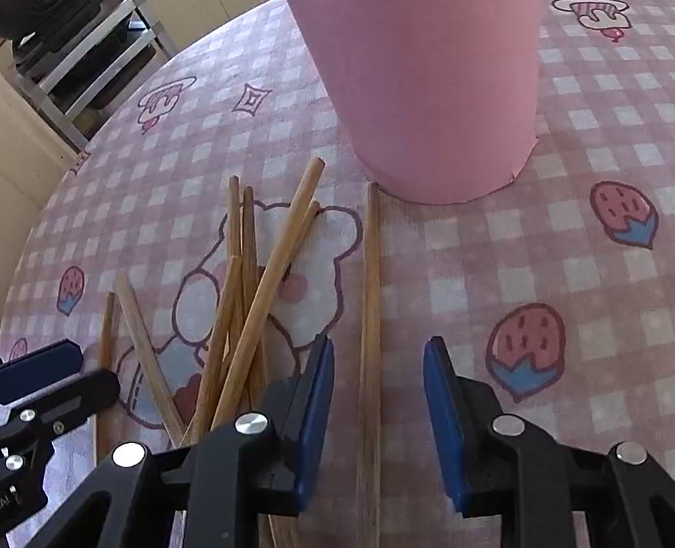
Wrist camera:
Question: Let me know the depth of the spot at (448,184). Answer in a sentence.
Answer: The distance from the camera to the spot at (448,184) is 14.1 centimeters.

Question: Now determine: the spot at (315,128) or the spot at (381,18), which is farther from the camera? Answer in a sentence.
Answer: Between the spot at (381,18) and the spot at (315,128), the one that lies farther from the camera is the spot at (315,128).

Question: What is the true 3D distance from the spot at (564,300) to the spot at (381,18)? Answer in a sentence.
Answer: The direct distance between the spot at (564,300) and the spot at (381,18) works out to 10.3 centimeters.

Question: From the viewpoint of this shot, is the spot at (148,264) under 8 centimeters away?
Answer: no

